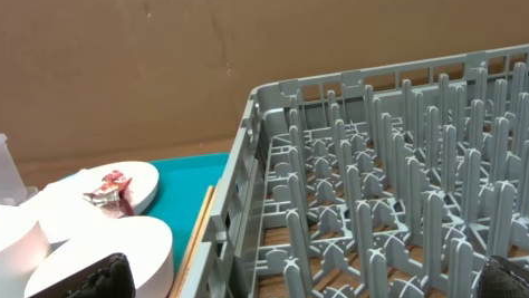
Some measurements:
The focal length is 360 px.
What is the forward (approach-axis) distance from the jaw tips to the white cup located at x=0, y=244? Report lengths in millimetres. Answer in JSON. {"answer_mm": 172}
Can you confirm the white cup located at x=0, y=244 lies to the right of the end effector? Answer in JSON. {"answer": false}
